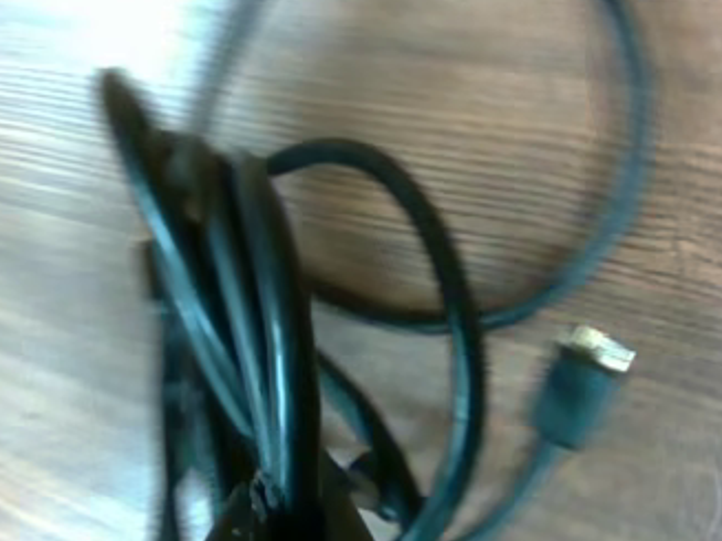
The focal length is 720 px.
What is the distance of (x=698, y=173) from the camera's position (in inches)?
6.99

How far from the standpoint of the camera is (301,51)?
208 millimetres

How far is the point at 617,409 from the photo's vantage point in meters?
0.196

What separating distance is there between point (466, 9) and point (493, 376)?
0.100 metres

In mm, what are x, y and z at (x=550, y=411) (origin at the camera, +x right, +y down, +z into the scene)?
(52, 39, 203)

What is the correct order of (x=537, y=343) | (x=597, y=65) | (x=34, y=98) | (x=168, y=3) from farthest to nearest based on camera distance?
(x=34, y=98) > (x=168, y=3) > (x=537, y=343) > (x=597, y=65)

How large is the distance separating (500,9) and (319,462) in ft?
0.455

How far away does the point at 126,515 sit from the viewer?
0.275m

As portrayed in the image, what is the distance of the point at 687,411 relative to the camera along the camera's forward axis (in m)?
0.190

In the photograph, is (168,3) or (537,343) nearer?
(537,343)

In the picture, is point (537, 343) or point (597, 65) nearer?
point (597, 65)

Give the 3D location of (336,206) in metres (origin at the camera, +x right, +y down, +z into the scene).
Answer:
(-0.008, -0.019, 0.214)

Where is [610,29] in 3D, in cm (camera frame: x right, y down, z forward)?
(6.0, -5.8, 17.8)

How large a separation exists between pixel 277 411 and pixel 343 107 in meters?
0.135

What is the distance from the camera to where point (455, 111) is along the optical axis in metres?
0.196

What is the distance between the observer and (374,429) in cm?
21.2

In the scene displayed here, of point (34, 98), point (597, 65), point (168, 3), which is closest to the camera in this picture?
point (597, 65)

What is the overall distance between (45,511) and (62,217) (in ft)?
0.425

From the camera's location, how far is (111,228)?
0.249 m

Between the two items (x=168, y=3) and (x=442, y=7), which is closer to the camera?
(x=442, y=7)

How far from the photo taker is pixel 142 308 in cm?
25.1

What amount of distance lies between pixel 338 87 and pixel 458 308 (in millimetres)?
71
